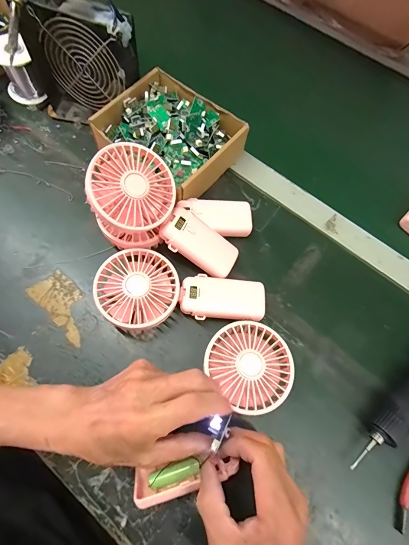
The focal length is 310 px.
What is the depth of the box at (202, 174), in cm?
41.9
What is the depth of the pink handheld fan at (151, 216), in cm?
33.6
